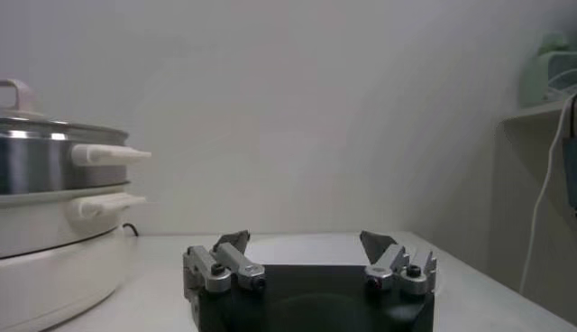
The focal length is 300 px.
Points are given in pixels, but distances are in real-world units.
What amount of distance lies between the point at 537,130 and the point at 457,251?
1.225ft

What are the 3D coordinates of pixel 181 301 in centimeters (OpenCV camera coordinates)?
(-14.3, 17.5, 38.2)

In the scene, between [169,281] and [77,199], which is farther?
[169,281]

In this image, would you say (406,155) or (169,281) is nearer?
(169,281)

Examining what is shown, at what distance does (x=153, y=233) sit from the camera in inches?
28.75

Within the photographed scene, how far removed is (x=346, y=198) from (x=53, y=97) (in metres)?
0.757

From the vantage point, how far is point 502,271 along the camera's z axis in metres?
0.796

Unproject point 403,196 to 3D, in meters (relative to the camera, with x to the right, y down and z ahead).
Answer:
(0.290, 0.075, 0.765)

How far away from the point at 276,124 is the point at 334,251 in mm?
334

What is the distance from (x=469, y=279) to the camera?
0.442m

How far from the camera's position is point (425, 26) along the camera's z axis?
0.739 meters

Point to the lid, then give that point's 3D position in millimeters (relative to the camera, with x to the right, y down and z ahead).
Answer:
(27,122), at (-255, -43, 283)

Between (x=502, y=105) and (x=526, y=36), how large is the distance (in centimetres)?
18.3

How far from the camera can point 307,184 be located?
2.453 feet

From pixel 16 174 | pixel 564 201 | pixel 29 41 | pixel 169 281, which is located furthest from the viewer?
pixel 564 201

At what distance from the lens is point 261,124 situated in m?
0.731

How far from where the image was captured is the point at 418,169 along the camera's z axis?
763 mm

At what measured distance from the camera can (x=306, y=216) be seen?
753 mm

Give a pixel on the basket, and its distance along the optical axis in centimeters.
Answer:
(36, 161), 28.8 centimeters
